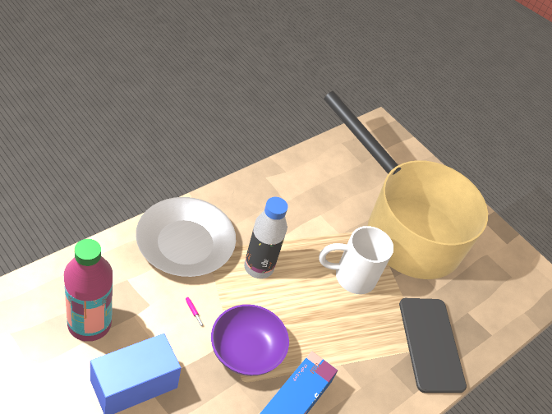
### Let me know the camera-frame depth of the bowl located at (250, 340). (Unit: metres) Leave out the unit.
0.98

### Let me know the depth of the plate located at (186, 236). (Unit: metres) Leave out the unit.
1.07

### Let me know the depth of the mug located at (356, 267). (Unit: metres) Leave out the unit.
1.02

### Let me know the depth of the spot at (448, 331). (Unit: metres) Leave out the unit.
1.05

